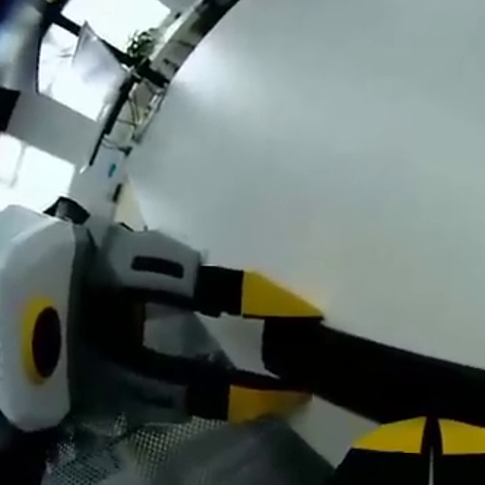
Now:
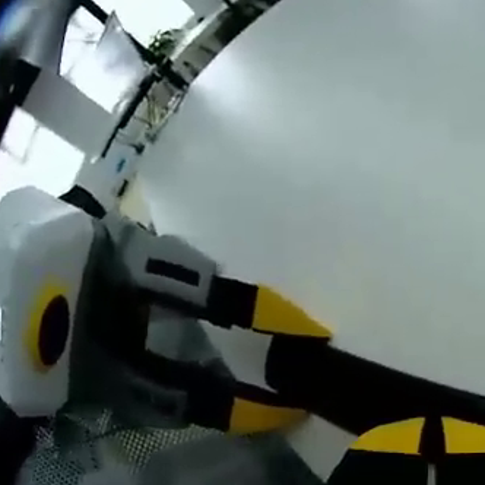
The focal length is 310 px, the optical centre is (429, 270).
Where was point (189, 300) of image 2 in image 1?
[178, 293]
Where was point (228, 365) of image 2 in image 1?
[228, 355]
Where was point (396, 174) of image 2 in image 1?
[378, 146]
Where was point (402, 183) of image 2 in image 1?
[385, 154]
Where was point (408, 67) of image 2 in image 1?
[386, 39]
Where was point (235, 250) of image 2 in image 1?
[224, 238]
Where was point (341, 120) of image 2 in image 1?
[320, 97]
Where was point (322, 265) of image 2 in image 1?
[309, 244]
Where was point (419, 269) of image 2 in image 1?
[407, 241]
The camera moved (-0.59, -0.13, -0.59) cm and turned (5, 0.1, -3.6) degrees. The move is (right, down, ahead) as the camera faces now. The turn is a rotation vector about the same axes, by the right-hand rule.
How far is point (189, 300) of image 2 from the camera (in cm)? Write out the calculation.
In image 1: (178, 293)
Lens distortion: too large to triangulate
Estimated depth ≈ 9.7 cm
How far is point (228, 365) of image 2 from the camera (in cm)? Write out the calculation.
In image 1: (228, 355)
Lens distortion: too large to triangulate
Estimated depth ≈ 18.0 cm
